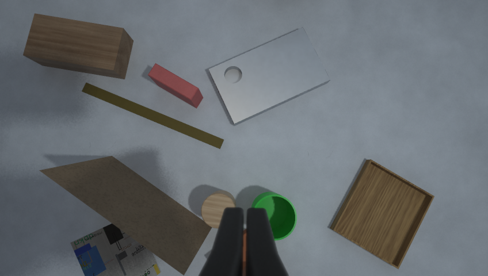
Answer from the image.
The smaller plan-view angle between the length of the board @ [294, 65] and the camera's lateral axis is 25°.
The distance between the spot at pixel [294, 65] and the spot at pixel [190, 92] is 119 mm.
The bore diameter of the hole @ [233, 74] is 20 mm.
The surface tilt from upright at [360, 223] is 90°.
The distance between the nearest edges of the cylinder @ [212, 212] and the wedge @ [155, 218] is 8 mm.
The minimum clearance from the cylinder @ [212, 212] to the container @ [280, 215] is 16 mm.
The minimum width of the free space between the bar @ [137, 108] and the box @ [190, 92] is 21 mm.
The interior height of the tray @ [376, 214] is 9 mm.
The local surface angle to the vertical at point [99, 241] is 29°.
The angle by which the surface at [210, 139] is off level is 0°.
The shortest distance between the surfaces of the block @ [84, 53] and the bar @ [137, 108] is 11 mm.
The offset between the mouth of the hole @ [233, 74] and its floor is 9 mm.
